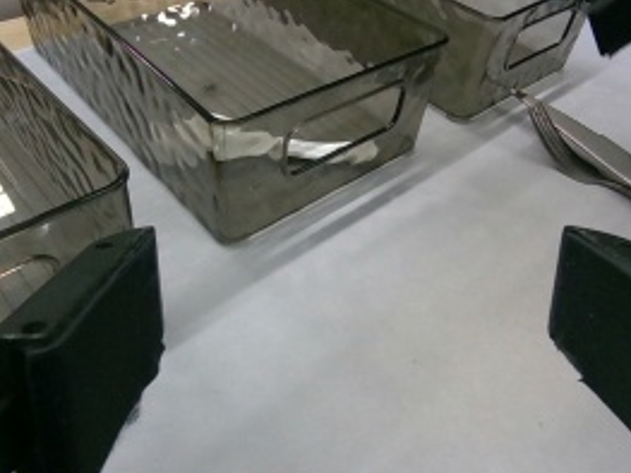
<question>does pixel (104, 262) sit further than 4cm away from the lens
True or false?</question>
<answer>True.</answer>
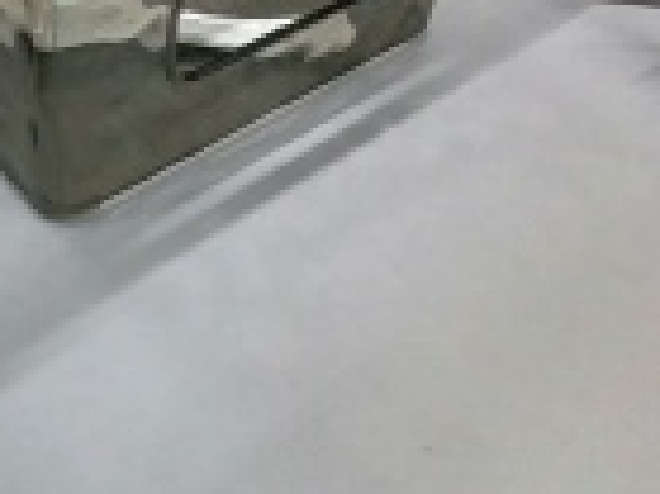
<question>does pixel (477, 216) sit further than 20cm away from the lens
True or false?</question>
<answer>True.</answer>
